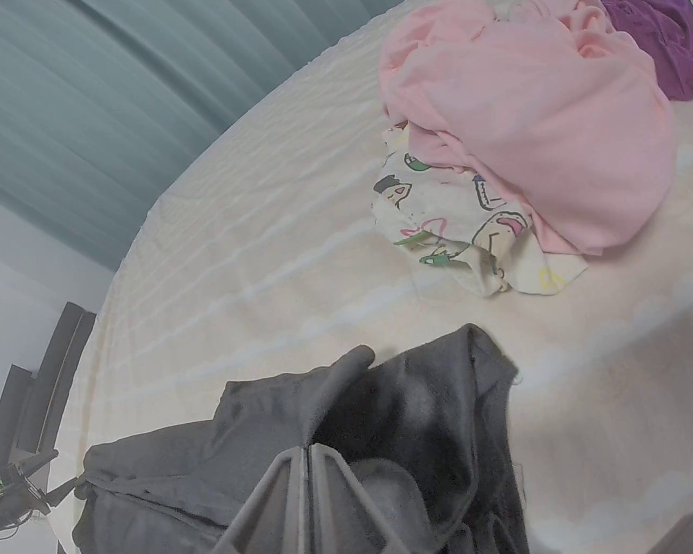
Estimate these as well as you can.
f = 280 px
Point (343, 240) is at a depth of 0.242 meters.
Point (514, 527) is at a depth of 0.080 meters.
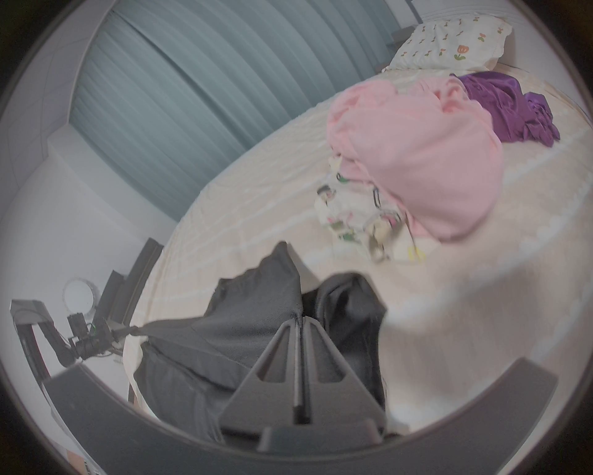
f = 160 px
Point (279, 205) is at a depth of 0.294 meters.
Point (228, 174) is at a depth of 0.887 meters.
